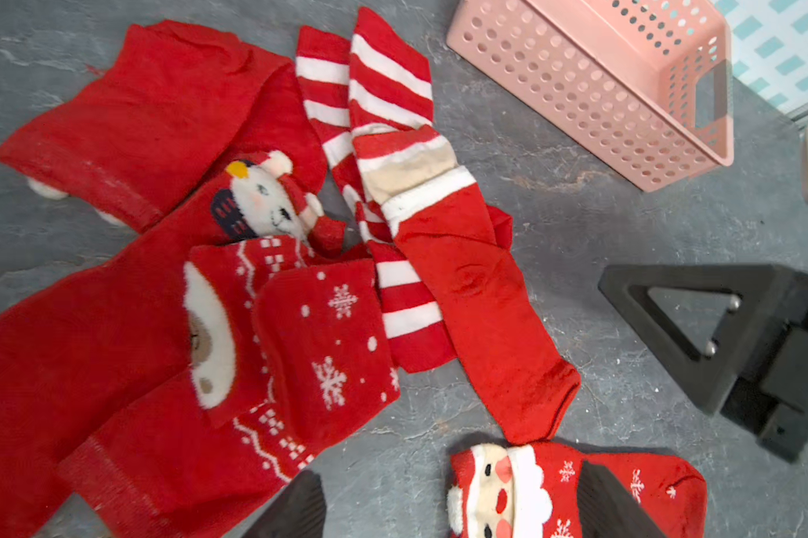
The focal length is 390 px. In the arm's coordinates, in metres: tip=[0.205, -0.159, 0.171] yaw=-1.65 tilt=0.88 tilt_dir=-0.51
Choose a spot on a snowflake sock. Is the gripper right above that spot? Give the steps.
Snowflake sock: pixel (316, 310)
Going straight down, the gripper lands at: (325, 444)
Error right in the image ≈ -0.020 m
Error up in the image ≈ 0.064 m
Image right, in the arm's axes = (cos(yaw), sin(yaw)) = (cos(-1.65), sin(-1.65)) = (-0.079, -0.997)
Image up, in the arm's axes = (-sin(yaw), cos(yaw)) = (0.997, -0.079)
Move = error right × image right + error up × image up = -0.020 × (-0.079, -0.997) + 0.064 × (0.997, -0.079) = (0.065, 0.015) m
Goal = tip + move = (0.205, -0.159) + (0.065, 0.015) = (0.270, -0.144) m
Distance to move = √(0.065² + 0.015²) = 0.067 m
Lined up (within 0.02 m)? 0.067 ≥ 0.02, so no
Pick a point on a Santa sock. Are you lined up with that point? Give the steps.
Santa sock: pixel (514, 496)
Going straight down, the gripper lands at: (325, 444)
Error right in the image ≈ 0.127 m
Error up in the image ≈ -0.035 m
Image right, in the arm's axes = (cos(yaw), sin(yaw)) = (cos(-1.65), sin(-1.65)) = (-0.079, -0.997)
Image up, in the arm's axes = (-sin(yaw), cos(yaw)) = (0.997, -0.079)
Move = error right × image right + error up × image up = 0.127 × (-0.079, -0.997) + (-0.035) × (0.997, -0.079) = (-0.045, -0.124) m
Goal = tip + move = (0.205, -0.159) + (-0.045, -0.124) = (0.160, -0.283) m
Distance to move = √((-0.045)² + (-0.124)²) = 0.132 m
Lined up (within 0.02 m)? 0.132 ≥ 0.02, so no
